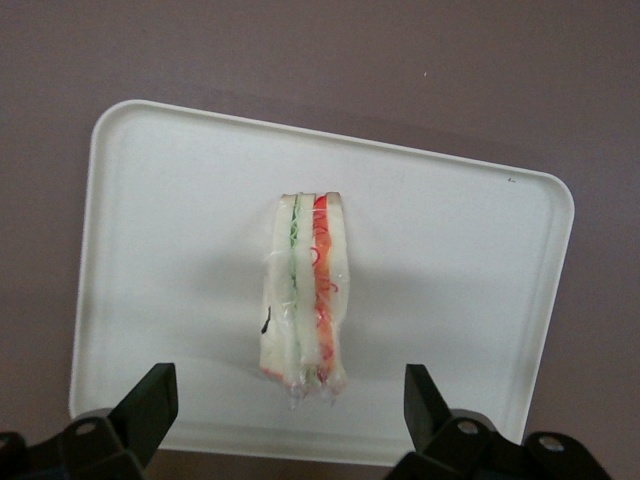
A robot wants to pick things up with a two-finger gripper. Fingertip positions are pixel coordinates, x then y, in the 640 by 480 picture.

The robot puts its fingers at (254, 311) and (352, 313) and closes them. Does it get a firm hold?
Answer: Yes

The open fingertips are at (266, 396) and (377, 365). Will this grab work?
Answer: No

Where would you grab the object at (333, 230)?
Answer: [[248, 288], [360, 290]]

